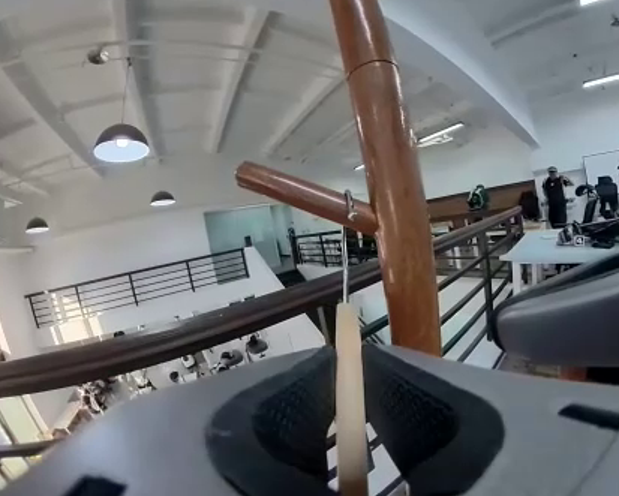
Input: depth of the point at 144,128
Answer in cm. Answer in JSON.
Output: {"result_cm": 349.6}
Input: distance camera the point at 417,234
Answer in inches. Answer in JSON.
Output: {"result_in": 4.4}
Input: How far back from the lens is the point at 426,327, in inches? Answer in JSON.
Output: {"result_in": 4.7}
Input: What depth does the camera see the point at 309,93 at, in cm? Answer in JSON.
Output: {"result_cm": 380.5}
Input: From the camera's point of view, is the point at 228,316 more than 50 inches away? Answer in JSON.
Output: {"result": false}
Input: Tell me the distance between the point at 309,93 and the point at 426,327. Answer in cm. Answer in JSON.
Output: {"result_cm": 475.8}
